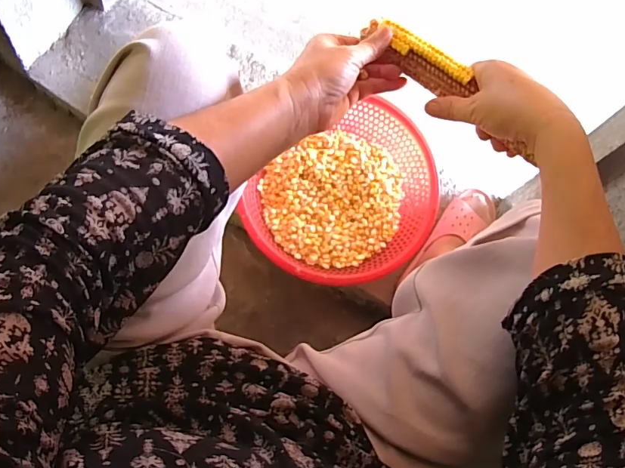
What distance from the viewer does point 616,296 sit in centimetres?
25.2

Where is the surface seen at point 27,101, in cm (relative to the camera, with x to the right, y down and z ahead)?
(-60.3, -26.2, 81.4)

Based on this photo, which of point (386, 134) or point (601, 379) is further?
point (386, 134)

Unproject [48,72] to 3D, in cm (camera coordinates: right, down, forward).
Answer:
(-53.5, -30.9, 78.6)

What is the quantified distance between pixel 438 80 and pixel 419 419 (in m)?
0.291

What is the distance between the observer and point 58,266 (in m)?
0.230

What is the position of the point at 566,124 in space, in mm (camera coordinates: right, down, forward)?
(182, -75, 291)

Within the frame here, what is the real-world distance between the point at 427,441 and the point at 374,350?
0.340ft

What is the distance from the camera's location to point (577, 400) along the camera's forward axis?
9.82 inches

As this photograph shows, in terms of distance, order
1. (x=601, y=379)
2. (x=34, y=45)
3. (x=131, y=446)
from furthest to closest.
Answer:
(x=34, y=45) > (x=601, y=379) > (x=131, y=446)

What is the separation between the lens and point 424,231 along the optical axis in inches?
27.31

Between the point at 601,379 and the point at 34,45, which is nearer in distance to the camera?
the point at 601,379

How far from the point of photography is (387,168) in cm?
75.9

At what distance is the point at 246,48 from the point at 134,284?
26.29 inches

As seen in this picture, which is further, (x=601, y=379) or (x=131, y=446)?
(x=601, y=379)

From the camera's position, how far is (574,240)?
10.77 inches

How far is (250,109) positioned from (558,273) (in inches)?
9.59

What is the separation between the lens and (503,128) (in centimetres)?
32.9

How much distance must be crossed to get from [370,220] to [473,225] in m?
0.173

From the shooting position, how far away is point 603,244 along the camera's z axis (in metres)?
0.265

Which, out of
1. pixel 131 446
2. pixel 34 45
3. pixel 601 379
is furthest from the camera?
pixel 34 45

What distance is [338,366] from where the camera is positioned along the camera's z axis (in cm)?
42.6

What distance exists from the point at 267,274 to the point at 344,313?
5.90 inches
